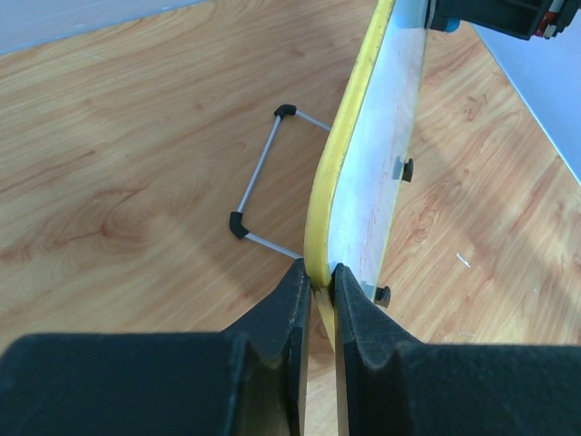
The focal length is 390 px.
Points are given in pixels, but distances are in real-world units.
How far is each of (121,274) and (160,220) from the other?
0.05 meters

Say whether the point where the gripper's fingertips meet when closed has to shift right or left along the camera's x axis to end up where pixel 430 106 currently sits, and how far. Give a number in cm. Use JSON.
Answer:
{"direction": "right", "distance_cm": 18.5}

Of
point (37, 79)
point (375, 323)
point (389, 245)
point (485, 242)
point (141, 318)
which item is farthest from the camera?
point (485, 242)

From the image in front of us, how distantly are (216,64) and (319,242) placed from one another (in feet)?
1.11

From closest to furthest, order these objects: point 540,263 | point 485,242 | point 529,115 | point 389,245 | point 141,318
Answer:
point 141,318, point 389,245, point 485,242, point 540,263, point 529,115

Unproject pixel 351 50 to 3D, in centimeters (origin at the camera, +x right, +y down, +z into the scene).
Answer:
(7.9, -21.4, 49.6)

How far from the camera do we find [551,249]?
56.9cm

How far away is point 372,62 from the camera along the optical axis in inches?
5.01

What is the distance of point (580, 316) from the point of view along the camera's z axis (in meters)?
0.55

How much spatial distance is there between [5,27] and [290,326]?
342 millimetres

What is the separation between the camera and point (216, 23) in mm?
413

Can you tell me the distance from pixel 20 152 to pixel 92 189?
0.05 m

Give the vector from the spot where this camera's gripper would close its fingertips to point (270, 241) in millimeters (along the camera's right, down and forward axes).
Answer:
(-30, 1, 214)

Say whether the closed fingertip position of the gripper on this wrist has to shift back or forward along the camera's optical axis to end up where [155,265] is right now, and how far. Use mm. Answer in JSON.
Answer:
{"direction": "forward", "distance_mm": 166}

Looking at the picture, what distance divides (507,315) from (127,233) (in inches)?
17.82

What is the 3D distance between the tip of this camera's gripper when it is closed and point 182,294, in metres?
0.20

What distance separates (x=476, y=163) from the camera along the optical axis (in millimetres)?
546

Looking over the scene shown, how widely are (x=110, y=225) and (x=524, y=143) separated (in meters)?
0.63

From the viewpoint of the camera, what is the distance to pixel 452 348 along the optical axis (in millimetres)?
33

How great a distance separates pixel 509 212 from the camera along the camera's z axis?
1.801 ft

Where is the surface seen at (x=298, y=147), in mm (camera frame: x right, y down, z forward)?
(9, -73, 410)

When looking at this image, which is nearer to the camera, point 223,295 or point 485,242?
point 223,295

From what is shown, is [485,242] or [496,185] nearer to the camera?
[485,242]

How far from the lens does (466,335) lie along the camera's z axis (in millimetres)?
437

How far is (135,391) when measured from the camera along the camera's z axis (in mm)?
32

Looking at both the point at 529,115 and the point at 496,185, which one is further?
the point at 529,115

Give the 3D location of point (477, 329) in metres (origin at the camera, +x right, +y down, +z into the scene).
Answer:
(0.223, 0.133, 0.448)
